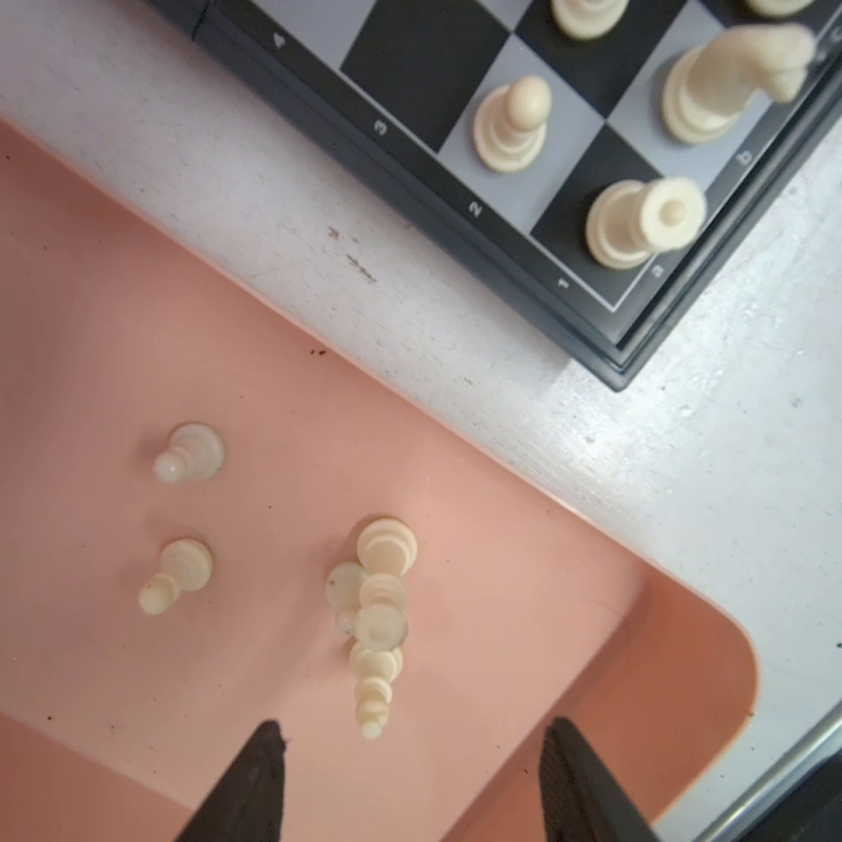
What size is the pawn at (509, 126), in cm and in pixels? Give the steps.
Actual size ~ 2.0 cm
Edges: (501, 172), (518, 80)
Apparent size = sqrt((518 - 501)**2 + (172 - 80)**2) = 94 px
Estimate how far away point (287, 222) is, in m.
0.143
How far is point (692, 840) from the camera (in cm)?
20.4
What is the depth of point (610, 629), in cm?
17.5
